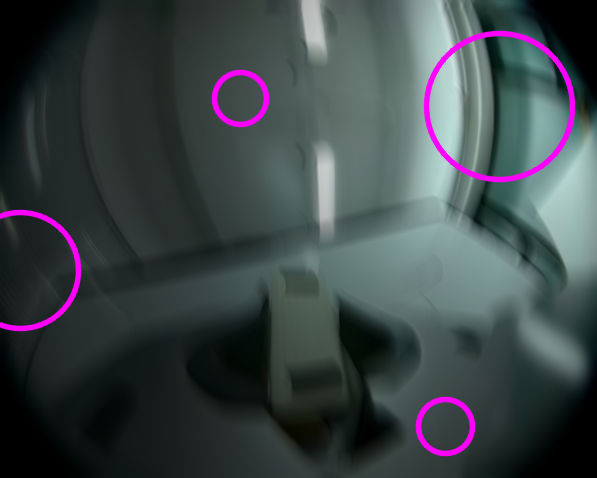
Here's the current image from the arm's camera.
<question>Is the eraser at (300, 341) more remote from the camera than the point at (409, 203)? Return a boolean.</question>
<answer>false</answer>
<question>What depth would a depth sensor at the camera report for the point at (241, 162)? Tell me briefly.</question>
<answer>The depth of the point at (241, 162) is 1.38 meters.</answer>
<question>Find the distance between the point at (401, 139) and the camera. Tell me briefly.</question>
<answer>The point at (401, 139) is at a depth of 1.48 meters.</answer>
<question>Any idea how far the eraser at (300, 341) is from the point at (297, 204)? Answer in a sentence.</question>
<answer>As the crow flies, the eraser at (300, 341) to the point at (297, 204) is 1.82 meters.</answer>
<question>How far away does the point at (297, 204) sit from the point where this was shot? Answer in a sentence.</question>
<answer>The camera is separated from the point at (297, 204) by 1.83 meters.</answer>
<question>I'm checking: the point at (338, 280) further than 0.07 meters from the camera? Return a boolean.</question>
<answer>true</answer>
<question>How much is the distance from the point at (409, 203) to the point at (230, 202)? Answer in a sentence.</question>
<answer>The 3D distance between the point at (409, 203) and the point at (230, 202) comes to 2.38 meters.</answer>
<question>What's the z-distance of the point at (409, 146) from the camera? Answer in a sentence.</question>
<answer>The point at (409, 146) appears at a camera distance of 1.42 meters.</answer>
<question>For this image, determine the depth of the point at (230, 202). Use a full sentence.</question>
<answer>The camera's distance to the point at (230, 202) comes out to 1.54 meters.</answer>
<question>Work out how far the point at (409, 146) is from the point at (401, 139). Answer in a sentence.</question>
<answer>The direct distance between the point at (409, 146) and the point at (401, 139) works out to 0.16 meters.</answer>
